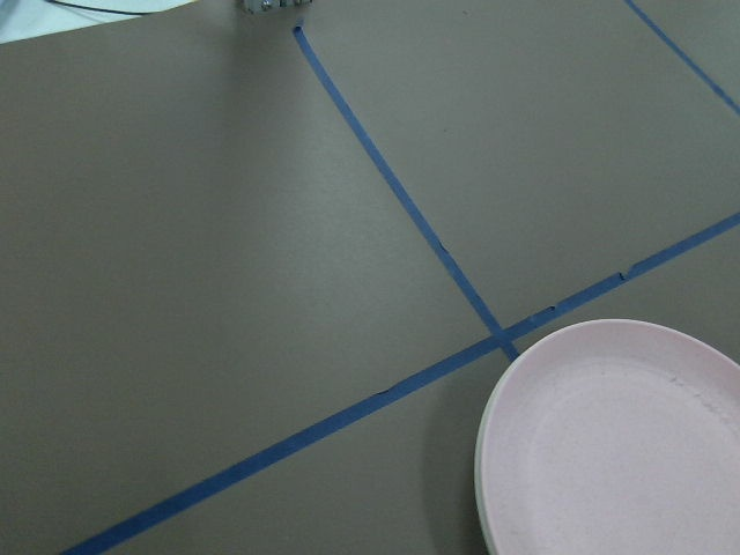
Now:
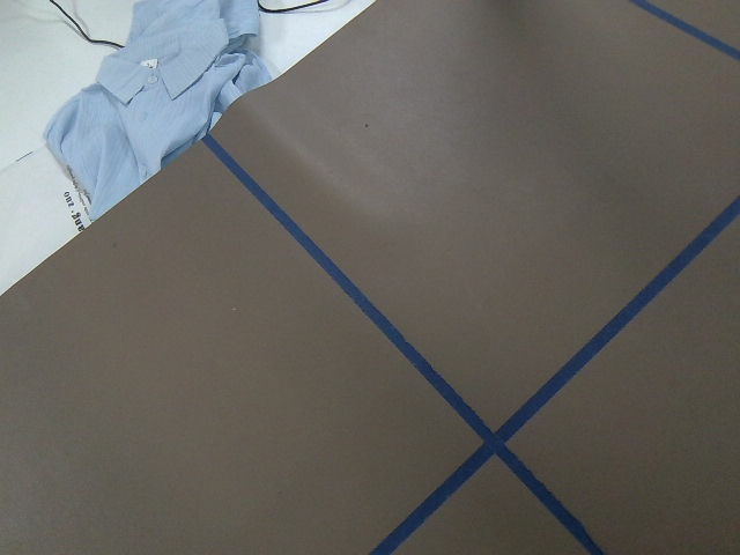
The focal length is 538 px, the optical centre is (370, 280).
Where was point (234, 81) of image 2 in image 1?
out of view
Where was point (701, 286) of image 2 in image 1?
[246, 511]
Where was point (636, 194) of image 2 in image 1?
[239, 364]
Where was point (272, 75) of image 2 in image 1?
out of view
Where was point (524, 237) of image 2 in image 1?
[76, 373]
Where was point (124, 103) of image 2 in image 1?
out of view
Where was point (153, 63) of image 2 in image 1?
out of view
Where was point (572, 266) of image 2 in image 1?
[110, 432]
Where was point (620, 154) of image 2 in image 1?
[250, 308]
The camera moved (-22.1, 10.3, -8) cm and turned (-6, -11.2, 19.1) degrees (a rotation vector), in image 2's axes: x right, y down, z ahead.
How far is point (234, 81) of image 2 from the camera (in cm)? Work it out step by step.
In image 1: out of view, so can't triangulate
Estimated depth ~ 66.9 cm
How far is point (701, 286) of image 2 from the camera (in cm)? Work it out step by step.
In image 1: (246, 511)
Lens distortion: small
Without the rotation = (246, 511) rotated by (6, 11.2, -19.1) degrees = (423, 455)
Disparity in x = 423 - 701 = -278 px
Pixels from centre = 423 - 370 = 53 px
Depth = (focal length * move right - pixels from centre * move ahead) / disparity = (538 * (-22.1) - 53 * (-8)) / (-278) = (-11889.8 - (-424)) / (-278) = -11465.8 / (-278) = 41.2 cm
